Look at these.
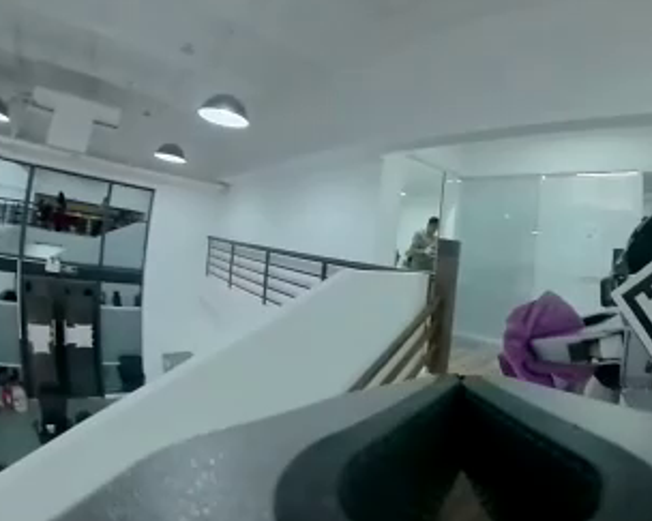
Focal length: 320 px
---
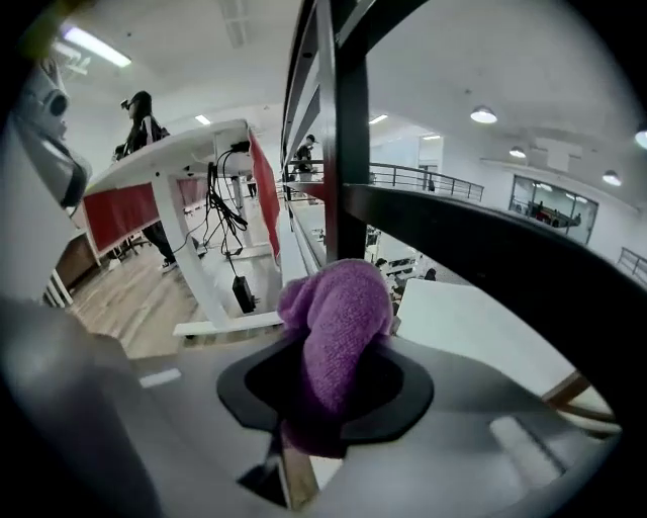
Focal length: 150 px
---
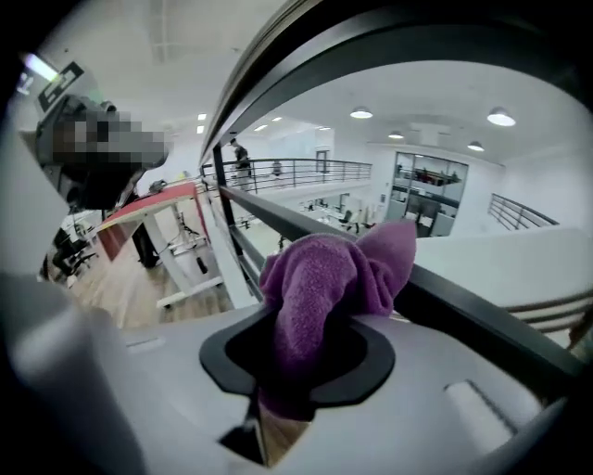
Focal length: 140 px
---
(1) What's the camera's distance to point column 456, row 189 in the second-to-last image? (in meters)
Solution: 3.95 m, roughly.
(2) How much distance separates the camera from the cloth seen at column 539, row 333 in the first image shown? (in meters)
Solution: Looks like 0.27 m.
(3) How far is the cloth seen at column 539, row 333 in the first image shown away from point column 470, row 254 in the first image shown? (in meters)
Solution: Straight line: 4.24 m.
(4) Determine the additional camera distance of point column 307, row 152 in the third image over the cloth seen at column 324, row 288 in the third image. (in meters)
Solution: By about 5.61 m.
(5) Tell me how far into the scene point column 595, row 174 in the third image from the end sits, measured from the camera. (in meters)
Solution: Its depth is about 2.75 m.
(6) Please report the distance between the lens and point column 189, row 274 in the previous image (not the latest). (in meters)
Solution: Around 0.43 m.
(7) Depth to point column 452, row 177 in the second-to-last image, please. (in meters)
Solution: It's roughly 3.57 m from the lens.
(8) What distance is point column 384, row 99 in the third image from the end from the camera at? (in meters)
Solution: Around 2.93 m.
